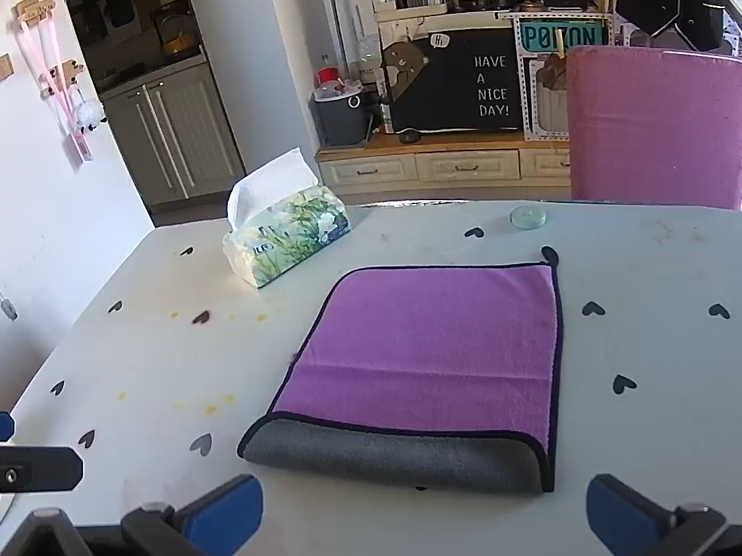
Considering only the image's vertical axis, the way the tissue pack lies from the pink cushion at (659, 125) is down.
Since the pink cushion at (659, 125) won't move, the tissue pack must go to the right in the image to meet it.
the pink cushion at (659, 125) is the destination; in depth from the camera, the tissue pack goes farther
